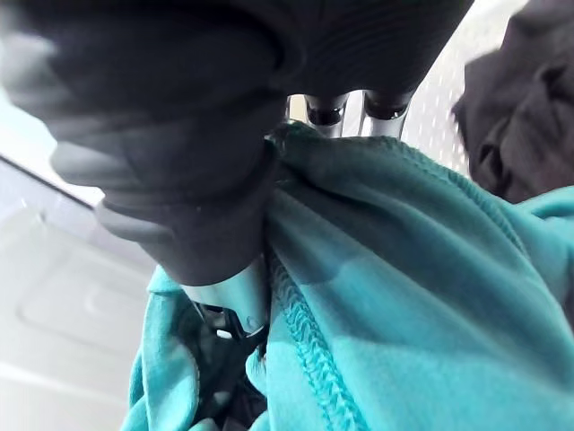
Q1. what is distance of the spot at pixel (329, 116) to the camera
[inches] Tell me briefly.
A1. The estimated depth of the spot at pixel (329, 116) from the camera is 4.4 in.

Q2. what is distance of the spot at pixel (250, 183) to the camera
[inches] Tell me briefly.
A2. The estimated depth of the spot at pixel (250, 183) from the camera is 2.6 in.

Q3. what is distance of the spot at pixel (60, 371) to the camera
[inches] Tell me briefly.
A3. The estimated depth of the spot at pixel (60, 371) from the camera is 10.4 in.

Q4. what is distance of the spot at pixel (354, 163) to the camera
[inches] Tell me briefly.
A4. The estimated depth of the spot at pixel (354, 163) from the camera is 3.3 in.

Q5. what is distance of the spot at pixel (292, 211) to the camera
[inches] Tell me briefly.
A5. The estimated depth of the spot at pixel (292, 211) from the camera is 3.0 in.

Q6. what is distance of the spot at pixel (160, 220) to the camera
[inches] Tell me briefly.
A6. The estimated depth of the spot at pixel (160, 220) from the camera is 2.4 in.

